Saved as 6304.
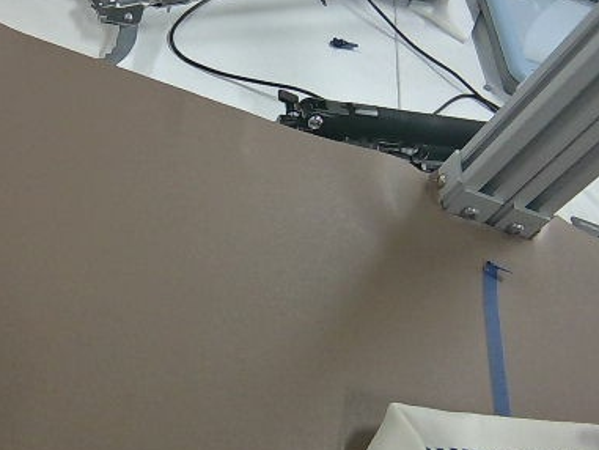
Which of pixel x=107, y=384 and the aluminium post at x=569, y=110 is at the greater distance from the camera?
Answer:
The aluminium post at x=569, y=110
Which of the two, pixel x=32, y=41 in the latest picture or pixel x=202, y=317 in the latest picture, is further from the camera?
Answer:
Pixel x=32, y=41 in the latest picture
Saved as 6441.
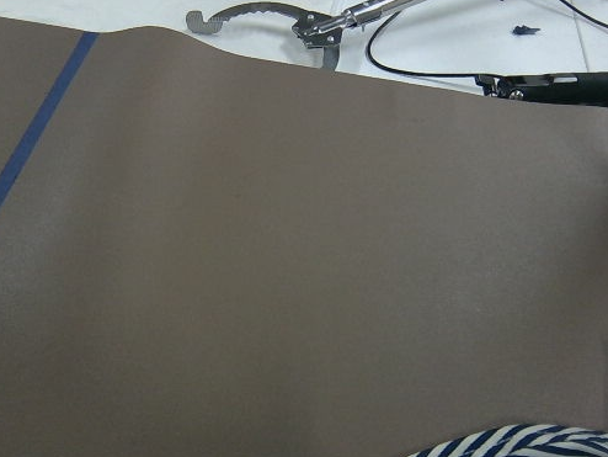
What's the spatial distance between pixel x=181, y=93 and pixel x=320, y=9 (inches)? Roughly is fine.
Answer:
12 in
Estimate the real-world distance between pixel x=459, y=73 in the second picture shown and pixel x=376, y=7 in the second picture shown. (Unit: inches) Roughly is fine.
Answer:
4 in
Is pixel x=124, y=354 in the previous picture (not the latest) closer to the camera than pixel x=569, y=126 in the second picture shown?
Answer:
Yes
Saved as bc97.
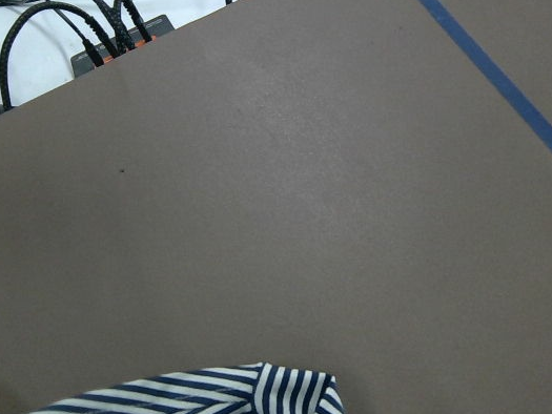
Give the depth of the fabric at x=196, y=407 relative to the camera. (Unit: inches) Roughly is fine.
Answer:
9 in
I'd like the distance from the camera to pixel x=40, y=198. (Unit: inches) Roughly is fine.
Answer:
11 in
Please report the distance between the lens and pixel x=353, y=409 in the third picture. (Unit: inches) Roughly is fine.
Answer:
9 in
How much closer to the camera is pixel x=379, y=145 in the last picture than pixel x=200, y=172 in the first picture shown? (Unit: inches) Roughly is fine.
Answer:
5 in
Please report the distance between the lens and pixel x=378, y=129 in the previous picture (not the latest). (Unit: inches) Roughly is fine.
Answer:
14 in
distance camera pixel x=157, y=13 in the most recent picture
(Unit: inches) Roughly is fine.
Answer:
18 in
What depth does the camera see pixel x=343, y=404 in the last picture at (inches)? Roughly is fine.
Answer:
9 in
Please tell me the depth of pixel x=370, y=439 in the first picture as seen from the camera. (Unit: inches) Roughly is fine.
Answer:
14 in
